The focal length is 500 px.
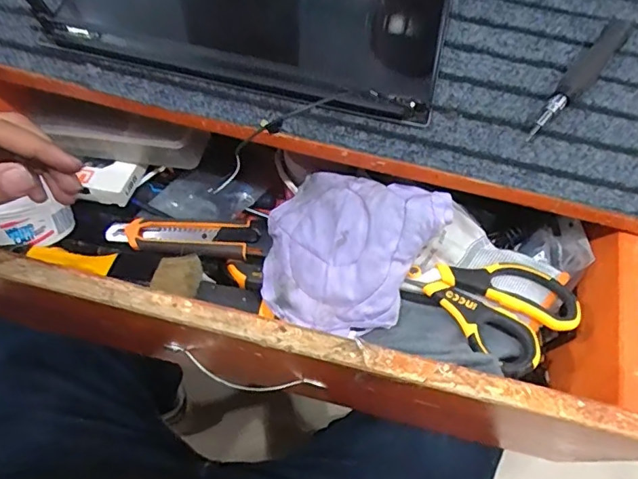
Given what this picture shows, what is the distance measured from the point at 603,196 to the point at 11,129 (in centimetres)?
39.7

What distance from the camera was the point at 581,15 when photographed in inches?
17.64

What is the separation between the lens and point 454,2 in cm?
44.7

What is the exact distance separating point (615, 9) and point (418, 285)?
1.037 feet

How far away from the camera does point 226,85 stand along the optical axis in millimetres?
398

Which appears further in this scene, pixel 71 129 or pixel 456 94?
pixel 71 129

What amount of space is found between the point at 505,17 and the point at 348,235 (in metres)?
0.248

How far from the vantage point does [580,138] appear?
391 mm

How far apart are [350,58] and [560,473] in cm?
94.1

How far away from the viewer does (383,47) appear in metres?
0.991

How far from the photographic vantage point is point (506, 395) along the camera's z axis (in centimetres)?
31.0

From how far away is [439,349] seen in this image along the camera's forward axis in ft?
1.132

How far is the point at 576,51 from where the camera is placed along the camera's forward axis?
430mm

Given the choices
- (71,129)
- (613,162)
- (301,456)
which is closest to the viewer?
(613,162)

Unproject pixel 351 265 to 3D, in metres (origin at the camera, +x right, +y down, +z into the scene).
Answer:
(0.025, 0.020, 0.389)

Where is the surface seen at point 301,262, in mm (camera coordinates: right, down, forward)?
(-15, 19, 413)

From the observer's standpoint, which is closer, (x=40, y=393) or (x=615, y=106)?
(x=615, y=106)

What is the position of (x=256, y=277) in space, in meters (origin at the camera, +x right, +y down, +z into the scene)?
(-0.059, 0.036, 0.476)

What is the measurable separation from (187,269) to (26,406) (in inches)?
8.43

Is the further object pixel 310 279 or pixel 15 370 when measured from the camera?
pixel 15 370

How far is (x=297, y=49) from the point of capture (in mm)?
941

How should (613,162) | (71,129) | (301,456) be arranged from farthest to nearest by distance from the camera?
(301,456) → (71,129) → (613,162)

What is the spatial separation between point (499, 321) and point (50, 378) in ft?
1.384
